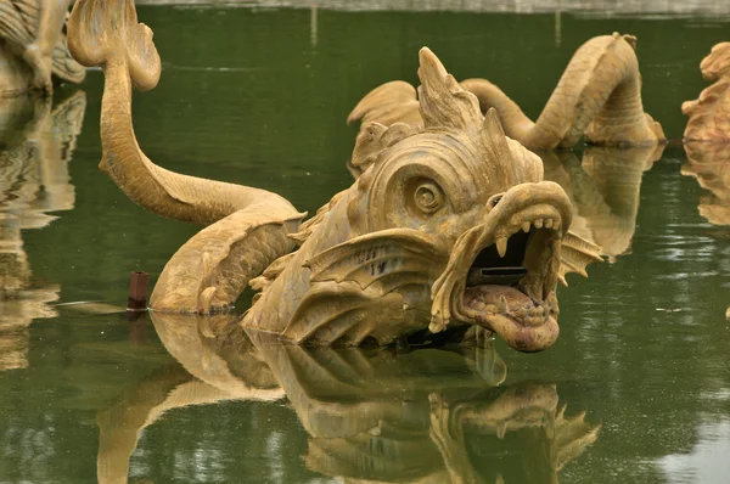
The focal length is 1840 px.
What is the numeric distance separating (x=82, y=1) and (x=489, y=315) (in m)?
3.10

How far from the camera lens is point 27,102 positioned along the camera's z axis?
63.2 ft

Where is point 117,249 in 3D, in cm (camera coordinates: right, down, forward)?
(-144, 5, 1066)

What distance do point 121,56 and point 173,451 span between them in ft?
12.0

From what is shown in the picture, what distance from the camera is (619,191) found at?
13.8m

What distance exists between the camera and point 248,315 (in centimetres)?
859

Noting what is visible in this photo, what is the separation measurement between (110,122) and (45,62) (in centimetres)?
1059

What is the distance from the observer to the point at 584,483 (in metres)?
6.12

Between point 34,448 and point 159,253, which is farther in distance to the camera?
point 159,253

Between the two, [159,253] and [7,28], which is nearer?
[159,253]

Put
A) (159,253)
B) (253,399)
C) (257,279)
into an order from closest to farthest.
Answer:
1. (253,399)
2. (257,279)
3. (159,253)

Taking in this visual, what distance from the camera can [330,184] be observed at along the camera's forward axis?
44.6ft

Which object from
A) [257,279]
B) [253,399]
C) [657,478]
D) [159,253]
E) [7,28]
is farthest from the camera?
[7,28]

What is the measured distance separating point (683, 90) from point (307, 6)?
37.8 feet

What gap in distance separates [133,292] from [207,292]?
14.4 inches

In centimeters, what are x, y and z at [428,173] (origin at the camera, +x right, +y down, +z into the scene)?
(26, -27, 734)

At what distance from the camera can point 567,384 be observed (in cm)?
744

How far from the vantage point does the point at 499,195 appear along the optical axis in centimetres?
720

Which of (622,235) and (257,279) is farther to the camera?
(622,235)

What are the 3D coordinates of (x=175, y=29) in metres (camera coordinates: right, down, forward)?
(-2.69, -3.02, 26.12)

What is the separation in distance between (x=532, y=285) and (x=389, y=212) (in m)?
0.65

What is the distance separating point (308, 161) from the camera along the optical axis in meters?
14.9

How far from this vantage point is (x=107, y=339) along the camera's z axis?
27.4ft
